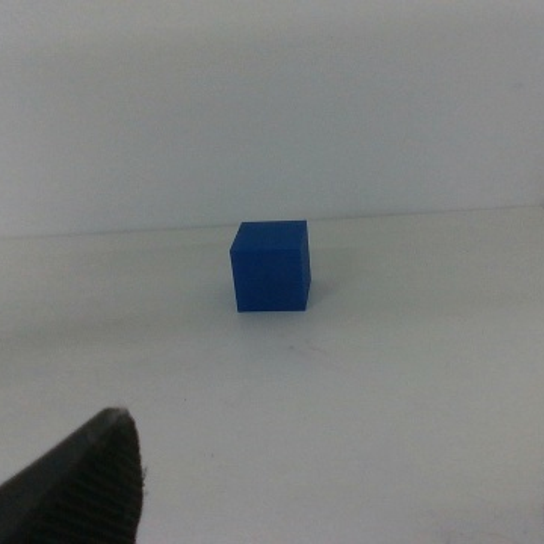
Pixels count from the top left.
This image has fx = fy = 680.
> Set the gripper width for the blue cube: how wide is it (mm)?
~54 mm
